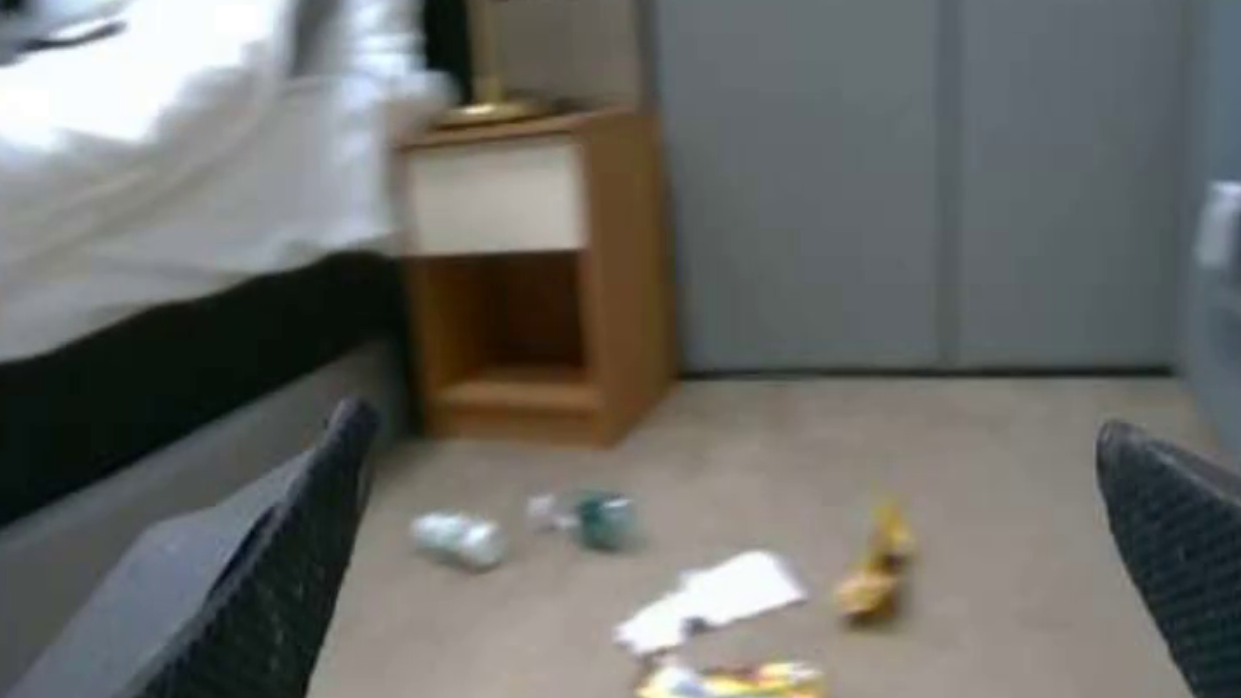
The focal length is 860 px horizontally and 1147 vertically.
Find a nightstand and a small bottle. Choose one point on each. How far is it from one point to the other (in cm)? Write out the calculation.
Nightstand: pixel (556, 227), depth ≈ 139.2 cm
Small bottle: pixel (463, 540), depth ≈ 115.4 cm
Gap in the image plane ≈ 37.8 cm
Depth gap = 139.2 − 115.4 = 23.8 cm
Total distance = √(gap in the image plane² + depth gap²) = √(37.8² + 23.8²) = 44.7 cm
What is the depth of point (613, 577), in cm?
111.3
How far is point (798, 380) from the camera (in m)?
1.709
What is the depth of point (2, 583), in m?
0.881
